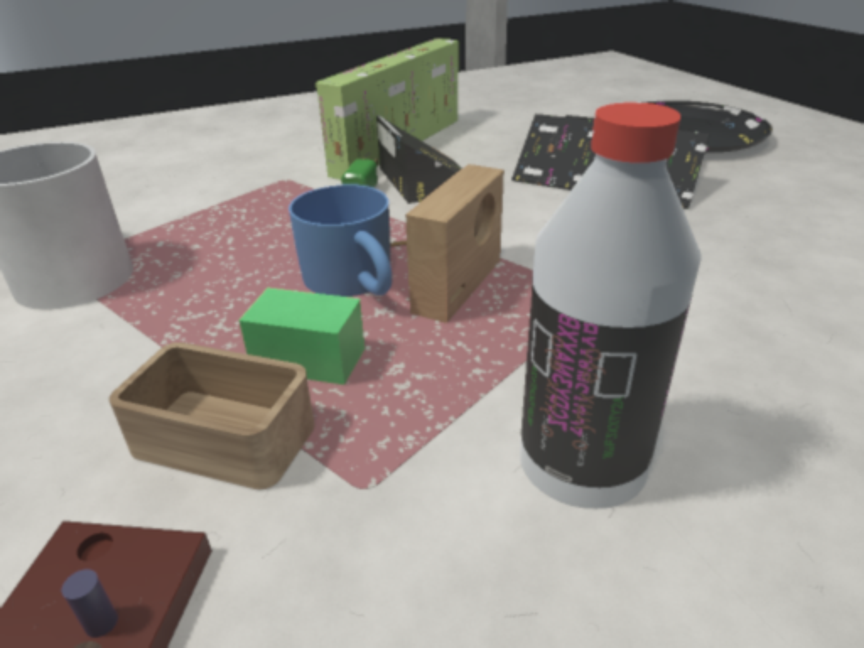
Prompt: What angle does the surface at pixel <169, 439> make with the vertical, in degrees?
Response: 0 deg

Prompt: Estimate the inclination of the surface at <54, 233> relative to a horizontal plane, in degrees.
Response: 90 deg

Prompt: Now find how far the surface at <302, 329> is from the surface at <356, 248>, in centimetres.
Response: 9.9 cm

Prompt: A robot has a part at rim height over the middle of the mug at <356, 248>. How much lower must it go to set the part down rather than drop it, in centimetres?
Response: 5.5 cm

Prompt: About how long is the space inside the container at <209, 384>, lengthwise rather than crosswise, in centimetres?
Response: 8.1 cm

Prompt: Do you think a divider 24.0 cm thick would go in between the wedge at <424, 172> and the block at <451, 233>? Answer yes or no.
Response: no

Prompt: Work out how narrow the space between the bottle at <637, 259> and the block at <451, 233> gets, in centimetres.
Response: 11.0 cm

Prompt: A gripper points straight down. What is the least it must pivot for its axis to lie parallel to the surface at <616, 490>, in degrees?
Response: 1 deg

